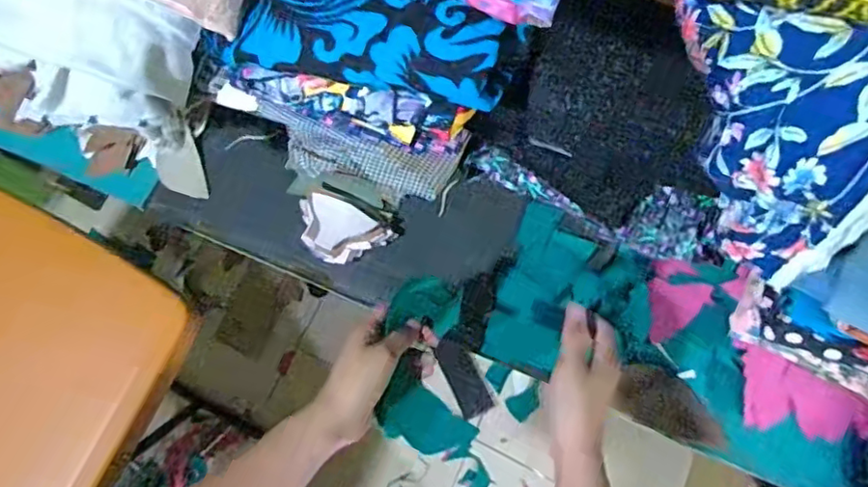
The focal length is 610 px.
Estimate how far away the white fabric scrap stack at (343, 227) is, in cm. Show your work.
Opposite edges: (301, 233), (399, 233)
Physical size ≈ 11.1 cm
Size in the image = 399 − 301 = 98 px
Depth = focal length × physical size / size in the image = 610 × 11.1 / 98 = 69.1 cm
